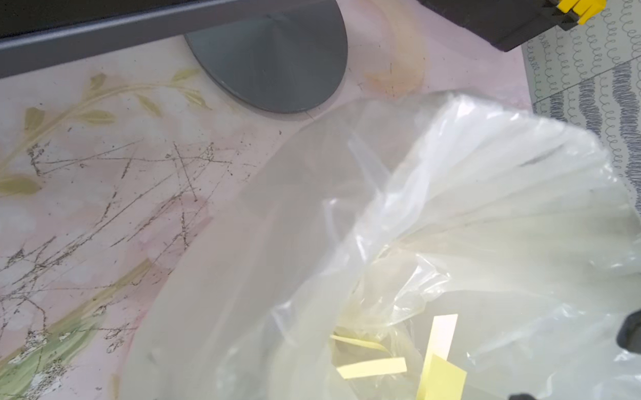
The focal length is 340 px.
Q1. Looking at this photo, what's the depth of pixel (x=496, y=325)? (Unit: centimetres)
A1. about 21.7 centimetres

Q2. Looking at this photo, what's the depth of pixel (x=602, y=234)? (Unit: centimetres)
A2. about 16.1 centimetres

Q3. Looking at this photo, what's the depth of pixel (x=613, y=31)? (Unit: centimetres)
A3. about 60.6 centimetres

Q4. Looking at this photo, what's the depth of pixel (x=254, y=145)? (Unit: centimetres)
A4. about 37.7 centimetres

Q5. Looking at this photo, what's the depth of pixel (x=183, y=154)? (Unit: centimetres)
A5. about 34.7 centimetres

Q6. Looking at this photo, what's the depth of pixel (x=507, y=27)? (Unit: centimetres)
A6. about 52.0 centimetres

